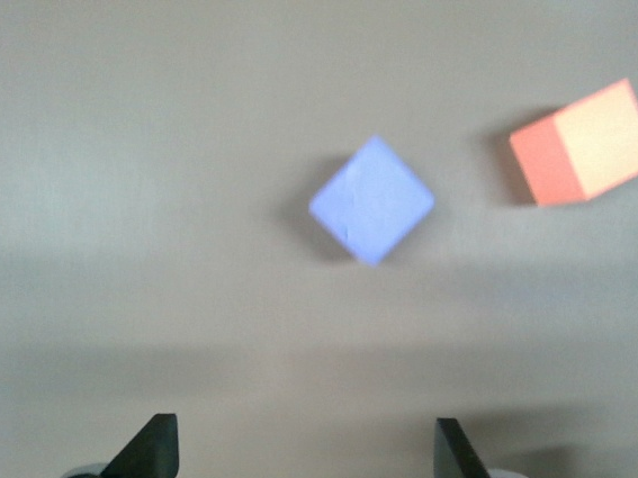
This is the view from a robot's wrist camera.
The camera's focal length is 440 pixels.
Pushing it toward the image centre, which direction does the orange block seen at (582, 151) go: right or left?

Left.

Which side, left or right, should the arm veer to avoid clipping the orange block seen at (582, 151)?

Left.

